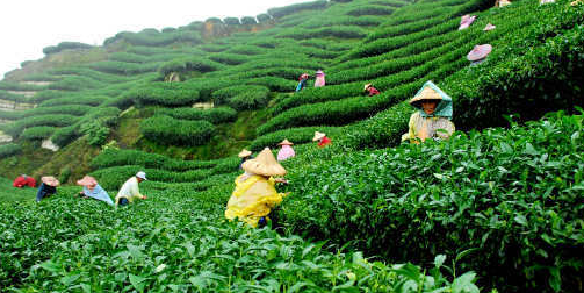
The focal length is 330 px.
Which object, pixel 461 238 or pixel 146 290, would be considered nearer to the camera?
pixel 146 290

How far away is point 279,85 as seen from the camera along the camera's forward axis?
19.4 metres

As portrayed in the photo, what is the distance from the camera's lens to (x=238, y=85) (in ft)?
65.2

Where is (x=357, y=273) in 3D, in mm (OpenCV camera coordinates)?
(362, 708, 1839)

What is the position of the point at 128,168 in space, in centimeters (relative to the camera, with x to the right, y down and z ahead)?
(-746, 97, 1488)

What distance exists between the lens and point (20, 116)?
2530cm

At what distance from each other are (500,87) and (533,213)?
518 cm

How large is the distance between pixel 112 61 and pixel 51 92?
8.92m

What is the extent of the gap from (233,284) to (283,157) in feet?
32.2

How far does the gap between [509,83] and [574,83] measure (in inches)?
37.2

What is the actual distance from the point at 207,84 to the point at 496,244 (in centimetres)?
1982

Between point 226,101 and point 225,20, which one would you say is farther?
point 225,20

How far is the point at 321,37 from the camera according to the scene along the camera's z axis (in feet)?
93.7

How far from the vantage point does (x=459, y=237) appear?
2.67 m

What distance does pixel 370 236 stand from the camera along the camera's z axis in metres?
3.54

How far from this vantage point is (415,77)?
13.7 meters

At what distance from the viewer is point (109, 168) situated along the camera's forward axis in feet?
50.4

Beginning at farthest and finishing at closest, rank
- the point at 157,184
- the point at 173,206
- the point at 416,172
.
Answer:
the point at 157,184 > the point at 173,206 > the point at 416,172

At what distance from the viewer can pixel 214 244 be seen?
249 centimetres

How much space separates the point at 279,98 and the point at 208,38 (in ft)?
88.3

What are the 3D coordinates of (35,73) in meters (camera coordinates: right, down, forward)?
(-26.86, -7.60, 34.02)

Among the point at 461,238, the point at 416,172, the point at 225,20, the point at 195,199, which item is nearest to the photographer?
the point at 461,238

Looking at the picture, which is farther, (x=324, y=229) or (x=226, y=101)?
(x=226, y=101)
